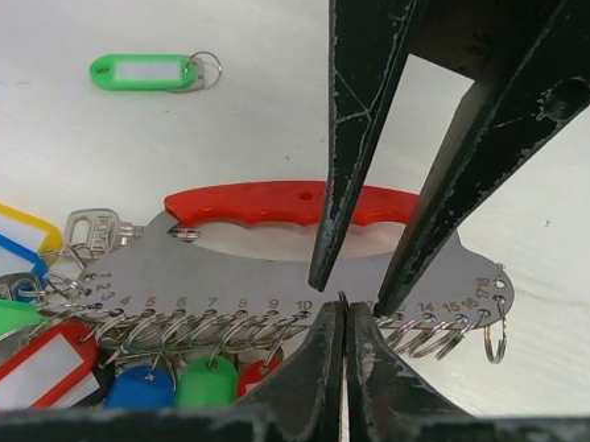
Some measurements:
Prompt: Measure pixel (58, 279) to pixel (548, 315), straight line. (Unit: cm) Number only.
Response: 20.2

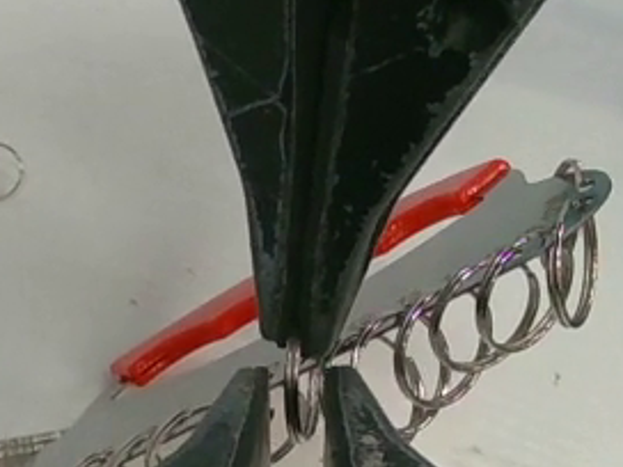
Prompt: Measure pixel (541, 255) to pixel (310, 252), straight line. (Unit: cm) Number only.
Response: 5.1

